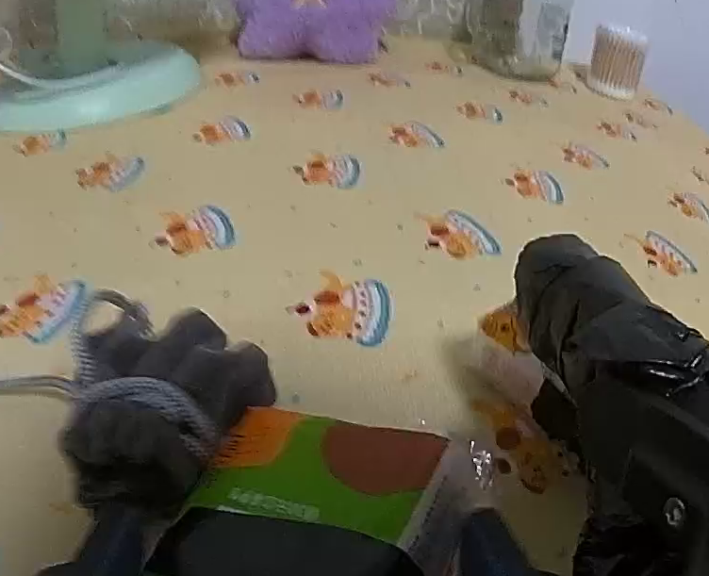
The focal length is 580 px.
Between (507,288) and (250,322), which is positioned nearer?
(250,322)

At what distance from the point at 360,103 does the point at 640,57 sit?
318 millimetres

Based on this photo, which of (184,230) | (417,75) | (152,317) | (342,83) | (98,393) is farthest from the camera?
(417,75)

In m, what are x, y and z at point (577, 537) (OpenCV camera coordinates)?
(0.065, 0.068, 0.146)

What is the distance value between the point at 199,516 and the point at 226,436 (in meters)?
0.02

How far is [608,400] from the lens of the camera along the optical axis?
10.3cm

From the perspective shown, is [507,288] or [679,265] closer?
[507,288]

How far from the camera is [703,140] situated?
0.47m

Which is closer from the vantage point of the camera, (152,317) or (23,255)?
(152,317)

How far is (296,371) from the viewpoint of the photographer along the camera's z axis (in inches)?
7.37

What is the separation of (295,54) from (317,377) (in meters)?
0.37

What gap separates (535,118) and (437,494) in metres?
0.38

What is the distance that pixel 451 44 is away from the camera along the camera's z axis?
58.1 cm

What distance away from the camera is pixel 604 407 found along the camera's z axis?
0.340 feet

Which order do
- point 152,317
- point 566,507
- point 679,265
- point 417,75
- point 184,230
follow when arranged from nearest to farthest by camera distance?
point 566,507 < point 152,317 < point 184,230 < point 679,265 < point 417,75

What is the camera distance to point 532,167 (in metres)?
0.34

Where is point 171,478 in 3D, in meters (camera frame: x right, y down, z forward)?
(-0.040, 0.041, 0.116)

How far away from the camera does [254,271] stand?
0.750 feet

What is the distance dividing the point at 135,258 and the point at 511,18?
0.41 m

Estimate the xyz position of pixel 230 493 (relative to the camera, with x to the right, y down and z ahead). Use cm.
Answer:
(-2.5, 4.1, 11.0)

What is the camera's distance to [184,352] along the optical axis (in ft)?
0.47

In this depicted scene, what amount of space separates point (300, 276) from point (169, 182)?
0.344 ft

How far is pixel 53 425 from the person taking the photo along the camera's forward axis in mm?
158
